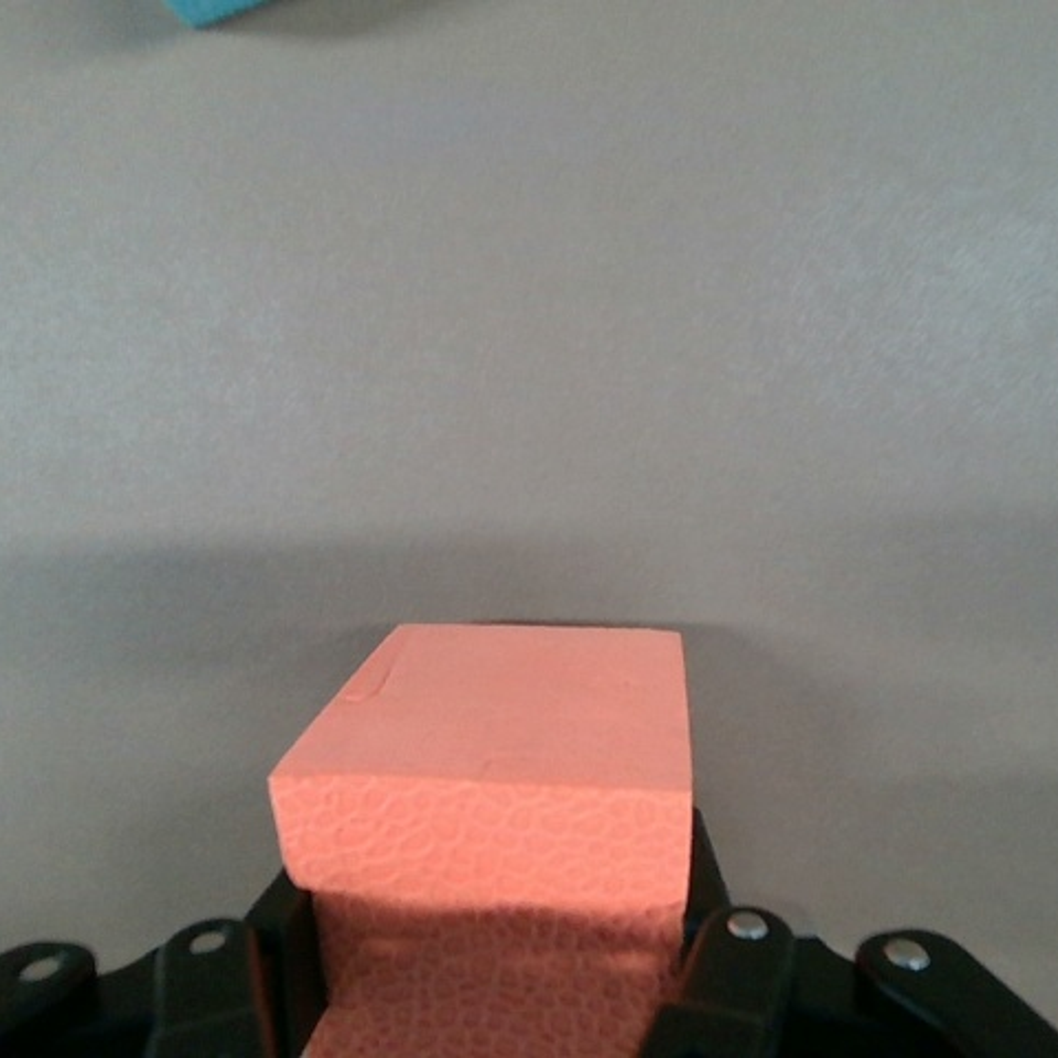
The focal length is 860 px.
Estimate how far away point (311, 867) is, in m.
0.124
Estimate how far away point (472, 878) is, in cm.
12.2
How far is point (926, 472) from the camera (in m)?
0.188
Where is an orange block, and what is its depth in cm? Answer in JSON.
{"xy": [481, 805], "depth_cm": 11.8}
